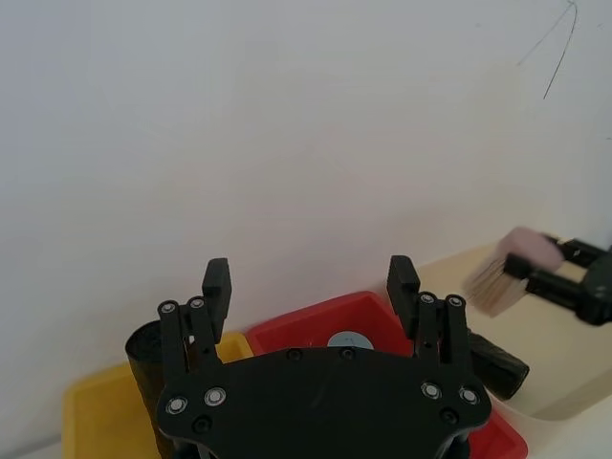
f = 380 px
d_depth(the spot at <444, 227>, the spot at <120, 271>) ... 215 mm.
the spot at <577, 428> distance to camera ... 401 mm.
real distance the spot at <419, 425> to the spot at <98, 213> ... 284 mm.
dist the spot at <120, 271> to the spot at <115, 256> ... 16 mm.
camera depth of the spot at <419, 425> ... 95 mm.
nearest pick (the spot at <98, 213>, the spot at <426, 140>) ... The spot at <98, 213>.
